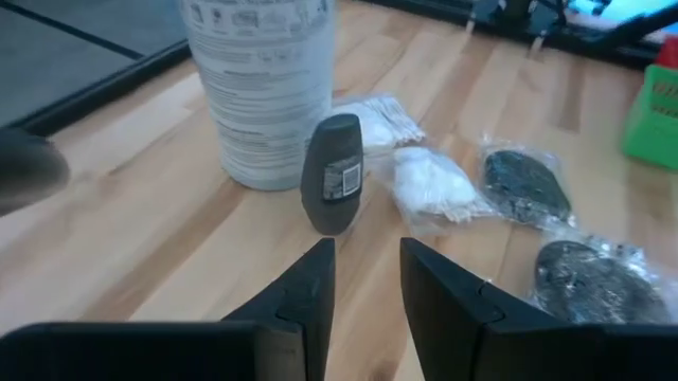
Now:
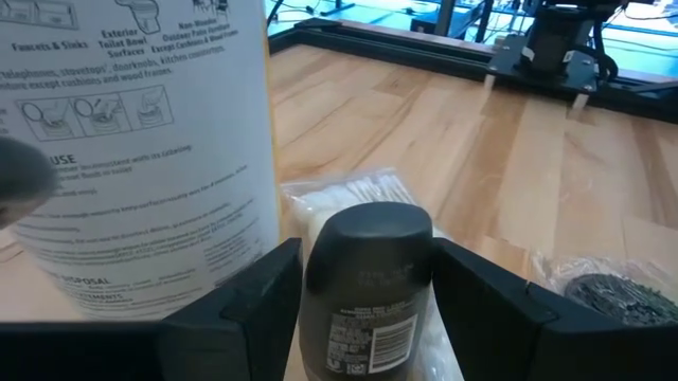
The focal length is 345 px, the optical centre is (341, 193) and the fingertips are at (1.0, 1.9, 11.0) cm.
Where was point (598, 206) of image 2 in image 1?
[526, 118]
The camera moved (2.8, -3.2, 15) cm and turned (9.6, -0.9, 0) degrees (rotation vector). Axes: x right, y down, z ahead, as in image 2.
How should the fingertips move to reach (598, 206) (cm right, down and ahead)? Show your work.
Same point in image 1: (526, 118)
Lens distortion: small
With the camera's turn undone = (526, 118) rotated by (-9.6, 0.9, 0) degrees = (529, 177)
Disparity in x = 529 - 598 = -69 px
Pixels from centre = 529 - 341 = 188 px
Depth = (focal length * move right - pixels from centre * move ahead) / disparity = (345 * 2.8 - 188 * 15) / (-69) = (966 - 2820) / (-69) = -1854 / (-69) = 26.9 cm
Right of the camera ≈ 20.3 cm
Down from the camera ≈ 1.0 cm
Offset = (right, down, depth) - fingertips = (20.3, 1.0, 26.9) - (1.0, 1.9, 11.0) = (19.3, -0.9, 15.9) cm
Between the fingers? no
